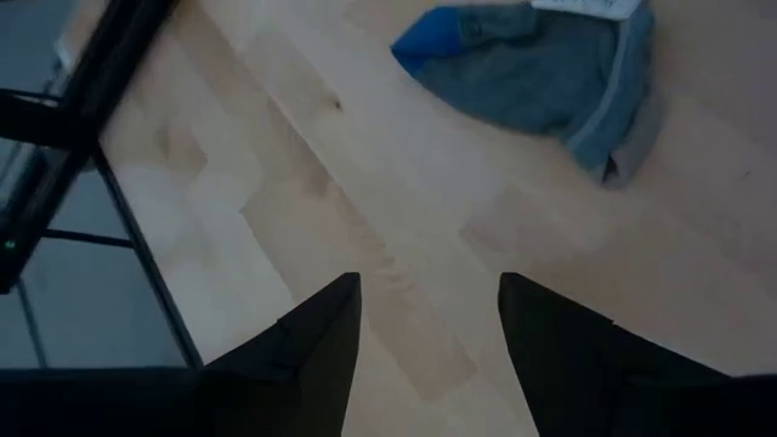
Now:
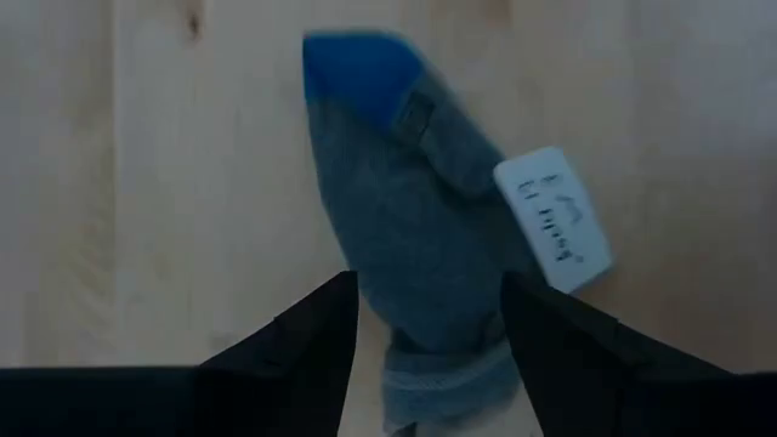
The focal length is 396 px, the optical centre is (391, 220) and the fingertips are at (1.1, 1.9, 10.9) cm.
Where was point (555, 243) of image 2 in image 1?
out of view
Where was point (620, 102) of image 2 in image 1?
out of view
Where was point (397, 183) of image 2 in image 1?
[488, 62]
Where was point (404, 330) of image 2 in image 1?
[555, 119]
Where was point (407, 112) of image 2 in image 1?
[465, 28]
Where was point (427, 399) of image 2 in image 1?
[598, 132]
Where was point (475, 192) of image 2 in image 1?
[532, 26]
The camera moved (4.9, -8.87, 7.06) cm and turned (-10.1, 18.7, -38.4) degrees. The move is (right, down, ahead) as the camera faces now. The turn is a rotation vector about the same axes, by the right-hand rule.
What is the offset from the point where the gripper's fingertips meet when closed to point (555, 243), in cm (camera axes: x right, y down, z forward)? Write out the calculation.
Match in image 1: out of view, so can't triangulate
Estimated depth ≈ 14.4 cm
Right of the camera = (x − centre x) × depth / focal length = (555 − 391) × 14.4 / 396 = 6.0 cm
Down from the camera = (y − centre y) × depth / focal length = (243 − 220) × 14.4 / 396 = 0.8 cm
From the fingertips = (right, down, depth) − fingertips = (6.0, 0.8, 14.4) − (1.1, 1.9, 10.9) = (4.9, -1.1, 3.5) cm
If I closed now, would that point be between the fingertips? no
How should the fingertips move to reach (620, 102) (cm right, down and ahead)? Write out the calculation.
Match in image 1: out of view, so can't triangulate
Estimated depth ≈ 15.4 cm
Right of the camera = (x − centre x) × depth / focal length = (620 − 391) × 15.4 / 396 = 8.9 cm
Down from the camera = (y − centre y) × depth / focal length = (102 − 220) × 15.4 / 396 = -4.6 cm
From the fingertips = (right, down, depth) − fingertips = (8.9, -4.6, 15.4) − (1.1, 1.9, 10.9) = (7.8, -6.5, 4.5) cm
If I closed now, would that point be between the fingertips? no
